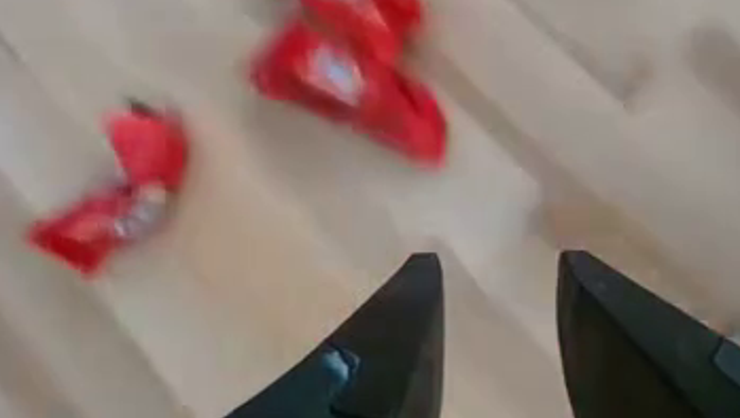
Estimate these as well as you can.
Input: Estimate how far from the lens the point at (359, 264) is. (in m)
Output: approx. 0.286 meters
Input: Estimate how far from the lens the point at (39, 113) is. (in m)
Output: approx. 0.345 meters
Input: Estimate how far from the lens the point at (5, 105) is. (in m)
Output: approx. 0.353 meters
